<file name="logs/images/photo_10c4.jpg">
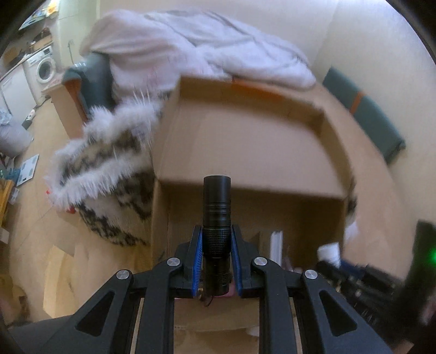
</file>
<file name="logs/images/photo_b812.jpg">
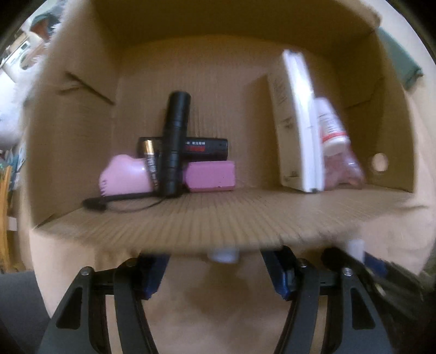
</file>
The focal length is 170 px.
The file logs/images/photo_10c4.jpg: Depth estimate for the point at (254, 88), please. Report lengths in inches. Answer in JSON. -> {"estimate_in": 9.9}
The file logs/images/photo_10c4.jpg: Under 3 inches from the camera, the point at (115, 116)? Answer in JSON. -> {"estimate": false}
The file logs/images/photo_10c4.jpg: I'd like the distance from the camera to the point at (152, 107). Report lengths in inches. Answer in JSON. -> {"estimate_in": 7.6}
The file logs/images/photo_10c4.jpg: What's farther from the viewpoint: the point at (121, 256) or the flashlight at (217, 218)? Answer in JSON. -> {"estimate": "point at (121, 256)"}
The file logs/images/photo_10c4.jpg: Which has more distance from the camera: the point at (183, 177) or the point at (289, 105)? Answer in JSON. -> {"estimate": "point at (289, 105)"}
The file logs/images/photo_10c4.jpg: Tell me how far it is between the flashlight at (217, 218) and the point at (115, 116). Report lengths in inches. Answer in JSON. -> {"estimate_in": 8.0}
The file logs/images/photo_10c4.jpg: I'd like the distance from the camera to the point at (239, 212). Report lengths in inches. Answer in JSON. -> {"estimate_in": 11.0}
